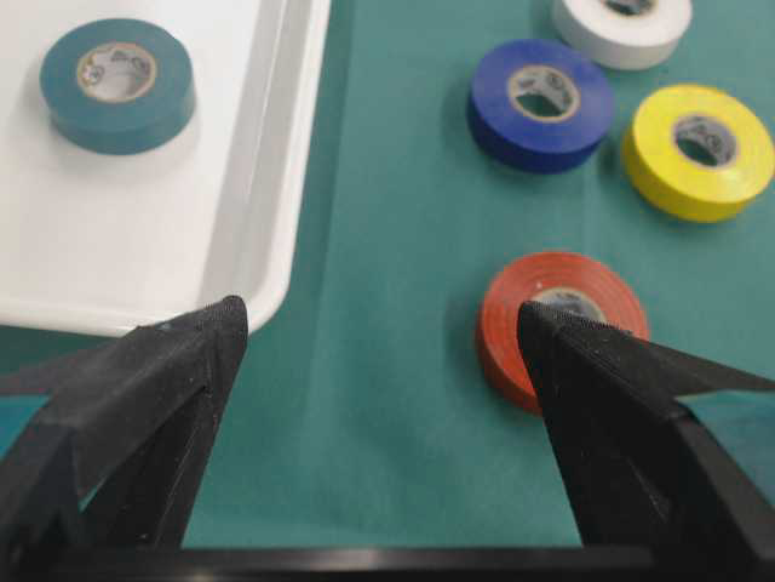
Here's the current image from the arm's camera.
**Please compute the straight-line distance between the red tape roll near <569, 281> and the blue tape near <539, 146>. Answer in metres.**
About 0.075 metres

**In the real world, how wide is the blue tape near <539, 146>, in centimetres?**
About 7.2 centimetres

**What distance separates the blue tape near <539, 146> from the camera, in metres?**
About 0.377 metres

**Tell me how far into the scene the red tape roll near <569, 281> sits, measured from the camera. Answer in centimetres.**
About 34.2 centimetres

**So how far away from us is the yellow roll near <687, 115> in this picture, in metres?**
About 0.395 metres

